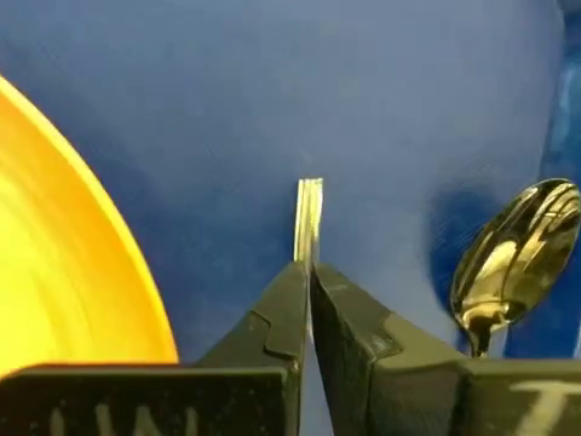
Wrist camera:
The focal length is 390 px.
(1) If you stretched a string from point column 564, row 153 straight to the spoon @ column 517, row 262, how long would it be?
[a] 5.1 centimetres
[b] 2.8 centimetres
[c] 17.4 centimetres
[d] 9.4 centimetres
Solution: [a]
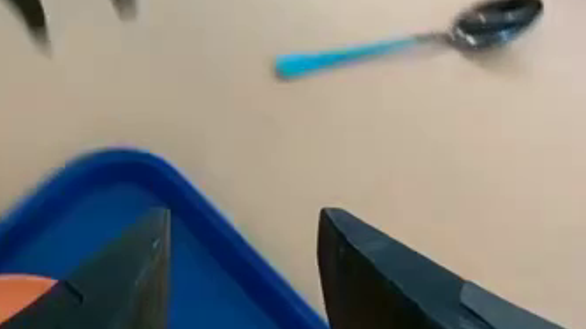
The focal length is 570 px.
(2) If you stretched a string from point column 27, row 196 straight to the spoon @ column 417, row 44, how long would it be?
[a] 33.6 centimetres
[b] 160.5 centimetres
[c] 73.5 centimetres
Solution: [a]
